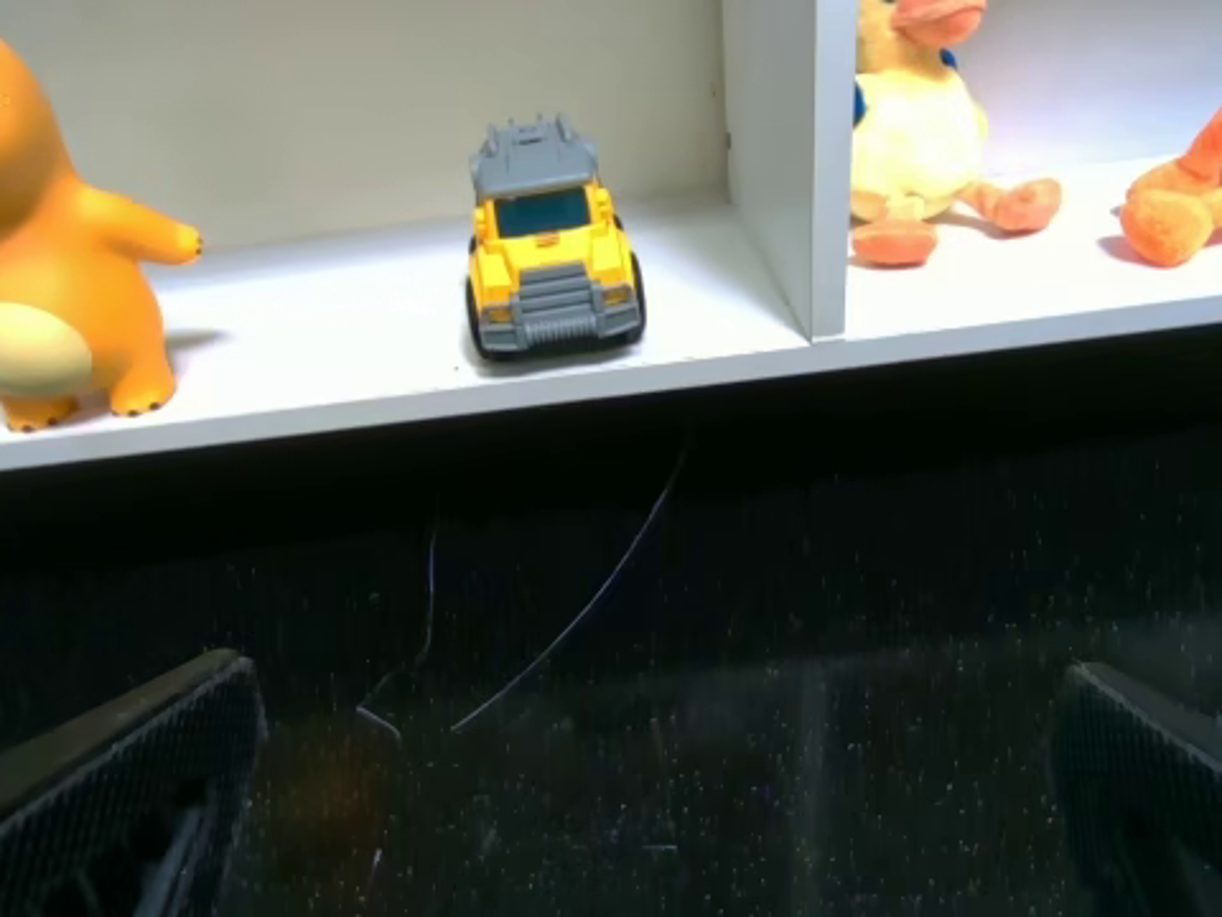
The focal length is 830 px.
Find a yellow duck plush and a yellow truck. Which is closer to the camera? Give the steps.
Yellow duck plush: at (922, 126), depth: about 32.5 cm
Yellow truck: at (556, 281), depth: about 27.8 cm
Comparison: 27.8 < 32.5
Answer: yellow truck
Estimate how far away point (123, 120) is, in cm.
42.2
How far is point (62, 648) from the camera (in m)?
0.352
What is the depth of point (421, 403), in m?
0.296
